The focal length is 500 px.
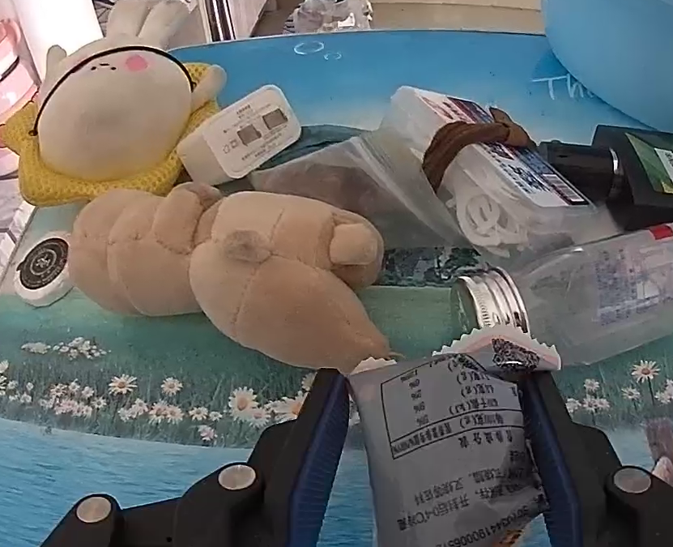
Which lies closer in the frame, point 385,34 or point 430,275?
point 430,275

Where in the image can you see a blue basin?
[671, 36]

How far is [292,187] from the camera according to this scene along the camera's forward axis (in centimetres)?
16.5

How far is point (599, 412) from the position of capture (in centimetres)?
14.0

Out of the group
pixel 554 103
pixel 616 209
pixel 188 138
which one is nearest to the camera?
pixel 616 209

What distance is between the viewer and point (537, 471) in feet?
0.305

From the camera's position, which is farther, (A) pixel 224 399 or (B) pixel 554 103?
(B) pixel 554 103

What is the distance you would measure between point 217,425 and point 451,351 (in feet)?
0.275

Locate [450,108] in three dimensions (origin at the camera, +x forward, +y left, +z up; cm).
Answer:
(17.5, -4.1, 6.1)

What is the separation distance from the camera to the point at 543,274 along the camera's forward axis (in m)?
0.135

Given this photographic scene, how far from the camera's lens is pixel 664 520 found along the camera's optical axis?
0.189 ft

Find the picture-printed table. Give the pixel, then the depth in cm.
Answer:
(104,442), 15.2 cm

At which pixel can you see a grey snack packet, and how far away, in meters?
(452, 472), 0.094 meters

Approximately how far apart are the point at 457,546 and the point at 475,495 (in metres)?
0.012

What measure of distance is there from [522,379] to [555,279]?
42mm

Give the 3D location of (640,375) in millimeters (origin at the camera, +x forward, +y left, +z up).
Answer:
(145, -103, -37)

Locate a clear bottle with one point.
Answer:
[589,297]

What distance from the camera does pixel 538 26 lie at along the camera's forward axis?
55.96 inches

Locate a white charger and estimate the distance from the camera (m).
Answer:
[240, 135], 0.185 m

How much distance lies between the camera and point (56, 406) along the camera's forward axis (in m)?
0.162

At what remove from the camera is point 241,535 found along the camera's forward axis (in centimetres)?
7.2

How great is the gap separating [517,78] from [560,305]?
0.190 m

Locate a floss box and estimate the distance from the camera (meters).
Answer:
[493,173], 0.152 meters
